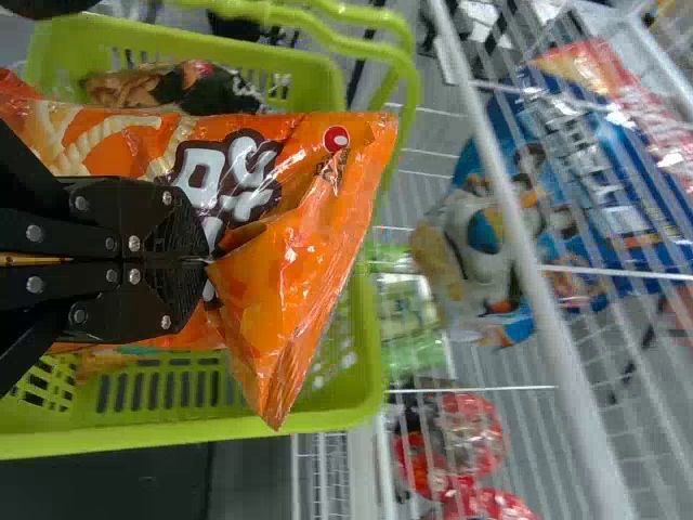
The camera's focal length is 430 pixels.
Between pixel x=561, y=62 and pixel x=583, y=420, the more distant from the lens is pixel x=561, y=62.
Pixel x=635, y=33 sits 45.6 cm from the camera.
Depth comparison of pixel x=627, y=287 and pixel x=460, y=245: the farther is pixel x=460, y=245.
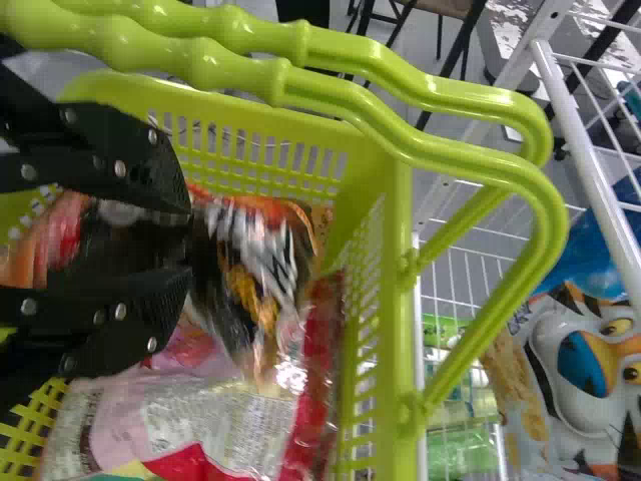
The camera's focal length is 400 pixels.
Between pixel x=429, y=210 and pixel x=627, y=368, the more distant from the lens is pixel x=429, y=210.
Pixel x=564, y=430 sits 33.6 cm from the camera.
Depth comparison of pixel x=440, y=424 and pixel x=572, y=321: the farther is pixel x=440, y=424.
